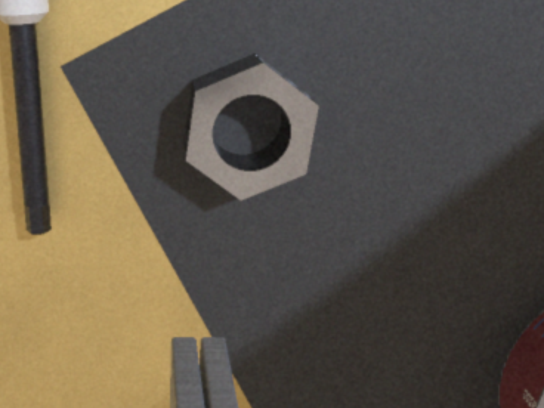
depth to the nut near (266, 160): 264 millimeters.
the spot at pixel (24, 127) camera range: 249 millimeters.
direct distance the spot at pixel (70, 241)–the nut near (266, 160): 75 millimeters.
